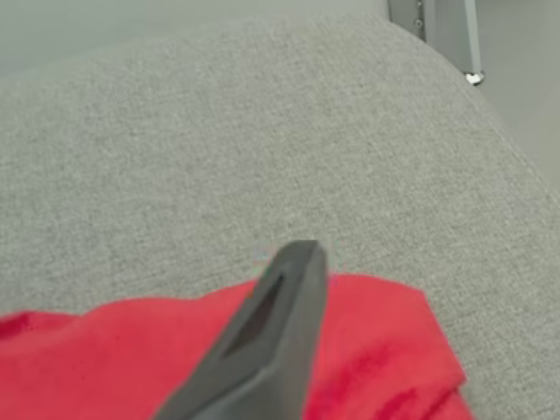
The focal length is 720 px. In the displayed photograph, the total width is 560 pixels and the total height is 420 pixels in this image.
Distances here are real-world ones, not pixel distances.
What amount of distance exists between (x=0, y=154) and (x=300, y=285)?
0.191 meters

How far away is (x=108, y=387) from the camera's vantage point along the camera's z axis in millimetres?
170

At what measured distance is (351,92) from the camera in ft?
0.937

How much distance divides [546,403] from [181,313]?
10.5cm

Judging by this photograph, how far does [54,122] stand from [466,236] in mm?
147

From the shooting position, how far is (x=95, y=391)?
0.169 m

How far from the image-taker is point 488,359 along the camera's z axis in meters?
0.207

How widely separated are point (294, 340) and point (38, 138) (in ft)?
0.646

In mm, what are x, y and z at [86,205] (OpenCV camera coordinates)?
(-59, -1, 246)

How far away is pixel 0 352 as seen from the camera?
178 mm

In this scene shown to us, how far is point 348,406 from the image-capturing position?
0.179 m

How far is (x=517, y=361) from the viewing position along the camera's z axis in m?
0.207

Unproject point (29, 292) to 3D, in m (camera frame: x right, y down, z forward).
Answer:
(-0.071, 0.024, 0.229)

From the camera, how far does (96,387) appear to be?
17.0 cm

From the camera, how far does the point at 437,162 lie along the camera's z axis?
0.859 feet

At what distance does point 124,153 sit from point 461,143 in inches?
4.80

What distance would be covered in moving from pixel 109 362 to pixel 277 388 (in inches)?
3.88

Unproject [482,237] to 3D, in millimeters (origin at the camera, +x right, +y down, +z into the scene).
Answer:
(68, 10, 237)
